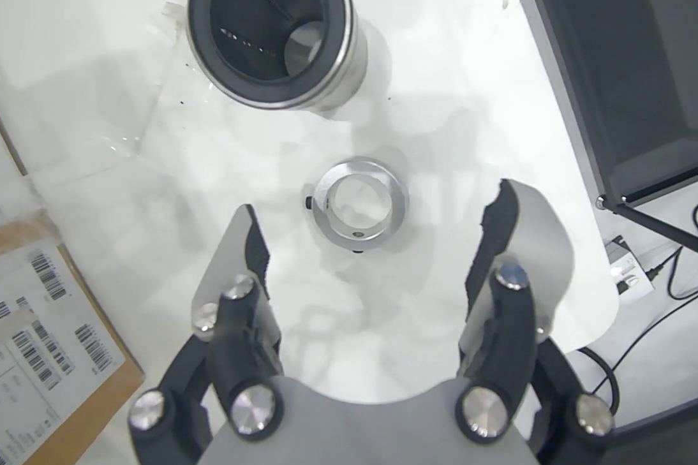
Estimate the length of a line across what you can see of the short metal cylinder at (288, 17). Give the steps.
Physical size ≈ 5.2 cm
Edge pixels: (187, 17), (357, 17)
Size in pixels = 357 − 187 = 170 px
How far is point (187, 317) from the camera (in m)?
0.202
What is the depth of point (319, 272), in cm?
18.5
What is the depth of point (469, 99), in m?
0.152
